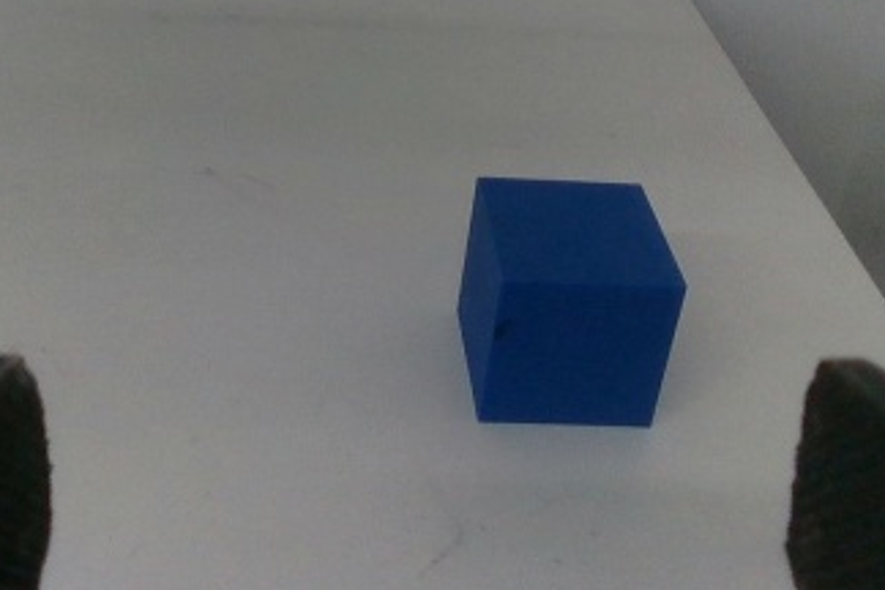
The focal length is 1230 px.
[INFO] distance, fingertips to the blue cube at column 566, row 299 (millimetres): 211
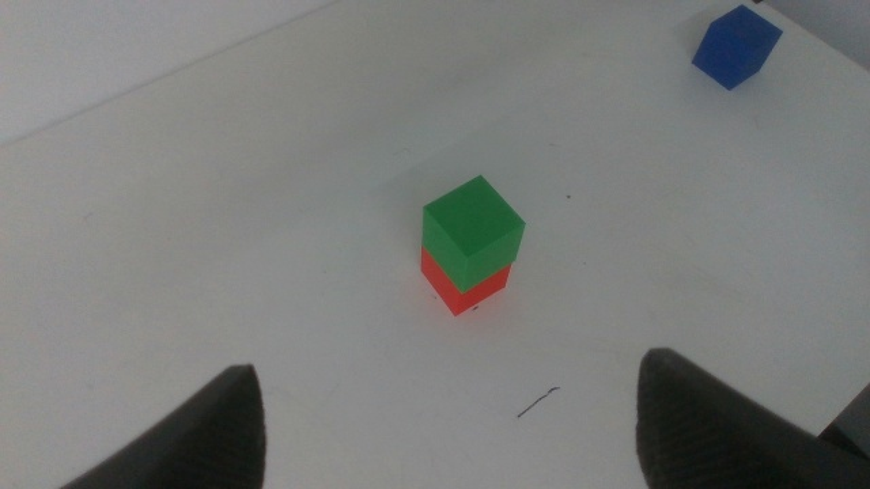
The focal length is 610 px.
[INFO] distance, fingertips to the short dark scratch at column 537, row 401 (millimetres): 342
